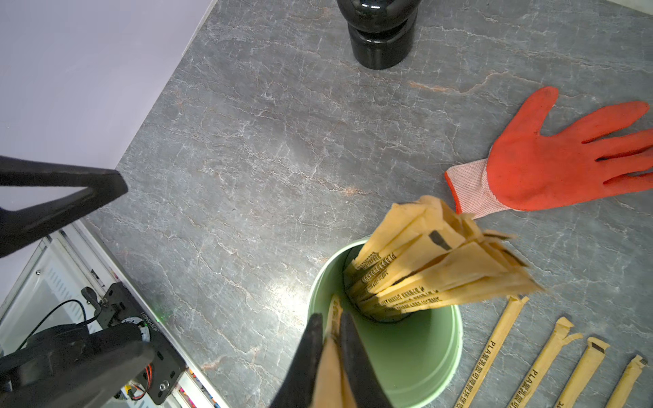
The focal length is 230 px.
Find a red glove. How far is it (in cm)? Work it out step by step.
Position in the image: (538, 172)
Endpoints: (538, 90), (558, 206)
Size in pixels = √((558 − 538)² + (206 − 90)²) = 118 px
Physical size ≈ 13.3 cm
Depth = focal length × physical size / size in pixels = 230 × 13.3 / 118 = 25.9 cm
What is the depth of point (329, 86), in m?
0.355
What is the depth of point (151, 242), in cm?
40.4
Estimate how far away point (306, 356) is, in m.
0.072
